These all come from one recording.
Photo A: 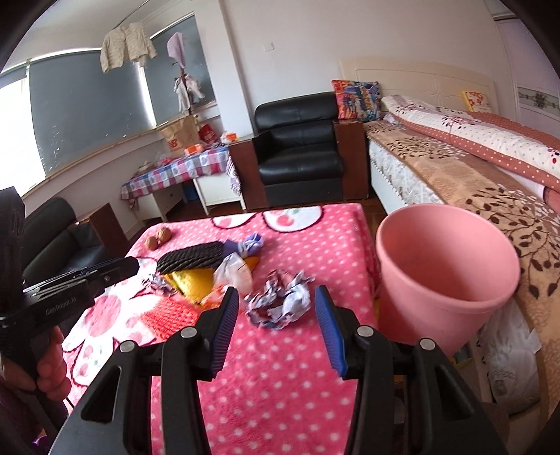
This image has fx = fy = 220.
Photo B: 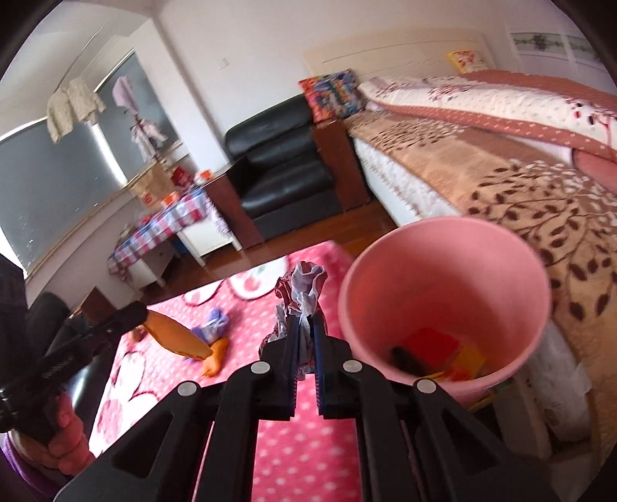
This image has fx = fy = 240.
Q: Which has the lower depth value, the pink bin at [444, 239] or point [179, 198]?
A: The pink bin at [444, 239].
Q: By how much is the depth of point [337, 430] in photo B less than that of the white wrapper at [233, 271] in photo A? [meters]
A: 0.093 metres.
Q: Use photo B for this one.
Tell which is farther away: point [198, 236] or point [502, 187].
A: Point [198, 236].
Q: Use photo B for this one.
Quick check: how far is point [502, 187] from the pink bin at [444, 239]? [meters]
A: 0.167 metres.
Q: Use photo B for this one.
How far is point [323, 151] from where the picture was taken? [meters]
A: 1.193 metres.
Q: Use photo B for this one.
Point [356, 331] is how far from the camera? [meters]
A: 0.204 metres.
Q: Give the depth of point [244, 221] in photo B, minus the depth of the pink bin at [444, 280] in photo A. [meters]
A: 1.129 metres.
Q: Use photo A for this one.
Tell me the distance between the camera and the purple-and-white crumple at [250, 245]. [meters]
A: 0.333 metres.
